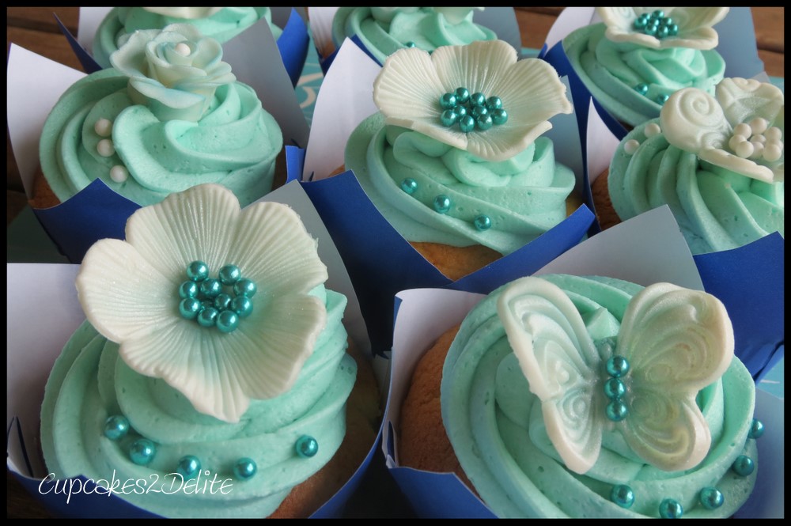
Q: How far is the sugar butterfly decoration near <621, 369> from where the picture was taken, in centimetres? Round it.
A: Around 23 centimetres
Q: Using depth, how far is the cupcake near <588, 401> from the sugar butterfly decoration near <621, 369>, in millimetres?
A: Around 9 millimetres
